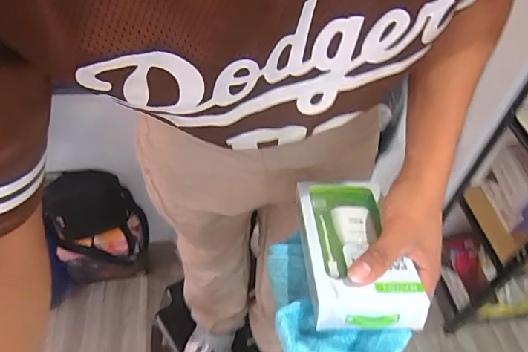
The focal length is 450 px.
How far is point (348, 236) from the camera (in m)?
0.414
